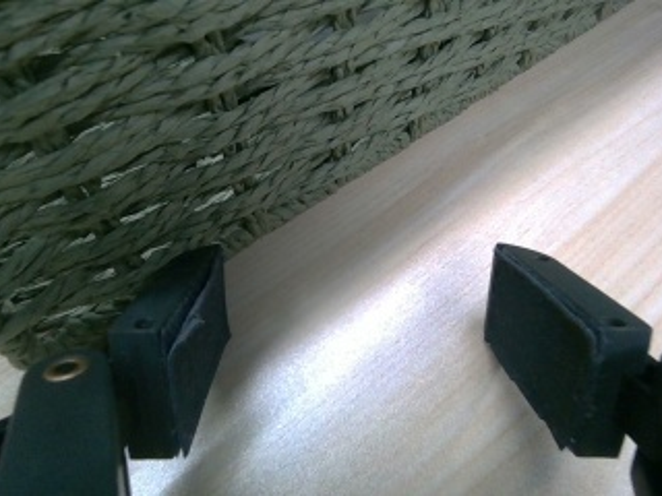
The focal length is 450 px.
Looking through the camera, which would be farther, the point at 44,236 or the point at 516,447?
the point at 516,447

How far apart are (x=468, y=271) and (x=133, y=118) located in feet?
0.28

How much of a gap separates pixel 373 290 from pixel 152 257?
2.11 inches

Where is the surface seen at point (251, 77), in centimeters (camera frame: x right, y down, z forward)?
(-1.4, -3.1, 8.0)

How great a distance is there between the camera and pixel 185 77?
71mm

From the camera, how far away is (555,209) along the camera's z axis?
0.13 metres

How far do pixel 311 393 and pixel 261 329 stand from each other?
19 mm

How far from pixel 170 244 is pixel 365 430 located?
56 millimetres

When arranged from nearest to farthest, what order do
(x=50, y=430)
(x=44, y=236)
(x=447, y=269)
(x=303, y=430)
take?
(x=50, y=430) < (x=44, y=236) < (x=303, y=430) < (x=447, y=269)

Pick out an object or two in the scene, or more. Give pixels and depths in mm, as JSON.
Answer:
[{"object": "basket wall", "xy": [187, 114], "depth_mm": 76}]

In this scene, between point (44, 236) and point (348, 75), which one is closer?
point (44, 236)

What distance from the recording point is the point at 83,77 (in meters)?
0.06

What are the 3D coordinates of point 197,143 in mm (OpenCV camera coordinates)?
(-25, -19, 82)

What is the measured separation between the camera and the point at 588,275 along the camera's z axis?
0.12 m

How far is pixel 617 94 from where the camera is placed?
0.504 feet

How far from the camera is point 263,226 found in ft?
0.38

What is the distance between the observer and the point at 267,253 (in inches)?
4.61

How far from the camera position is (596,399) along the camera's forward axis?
67 mm
